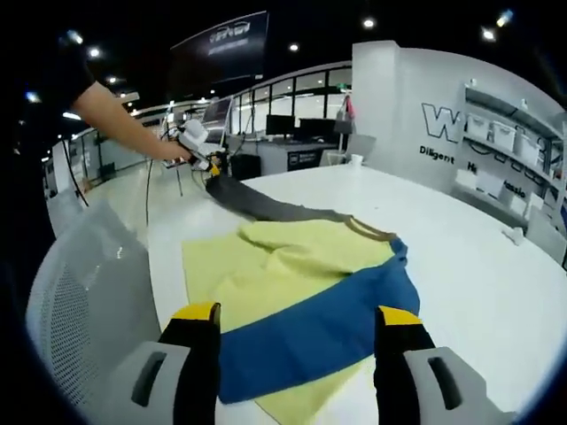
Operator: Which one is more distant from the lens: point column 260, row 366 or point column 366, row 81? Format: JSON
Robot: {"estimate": "point column 366, row 81"}
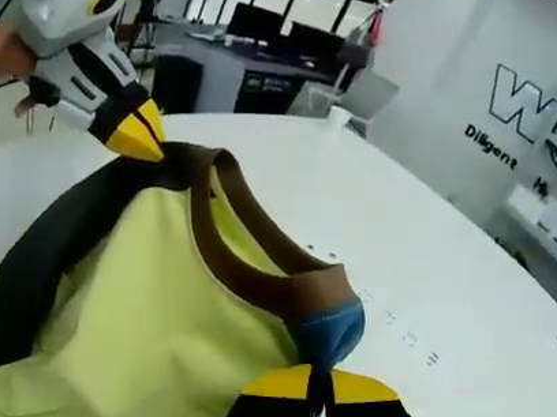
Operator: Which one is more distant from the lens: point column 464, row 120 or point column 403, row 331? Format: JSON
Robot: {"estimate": "point column 464, row 120"}
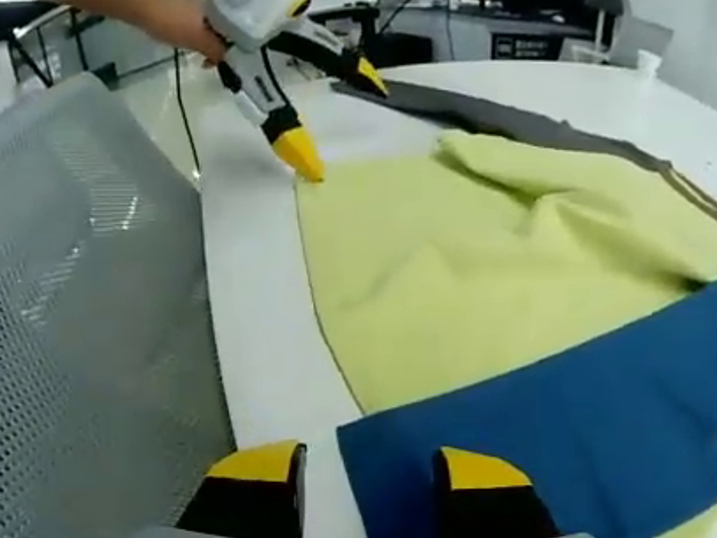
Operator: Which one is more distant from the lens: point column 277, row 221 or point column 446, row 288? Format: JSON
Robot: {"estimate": "point column 277, row 221"}
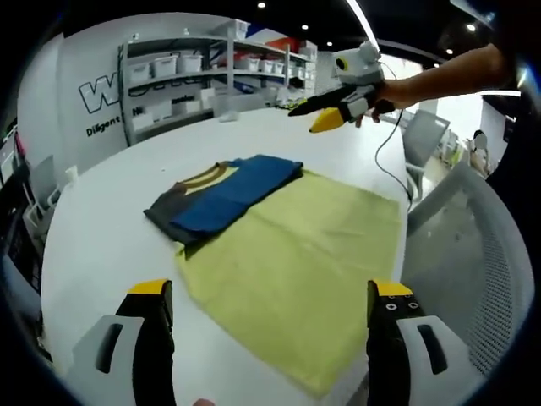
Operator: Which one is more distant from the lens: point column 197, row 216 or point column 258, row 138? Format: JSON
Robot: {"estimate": "point column 258, row 138"}
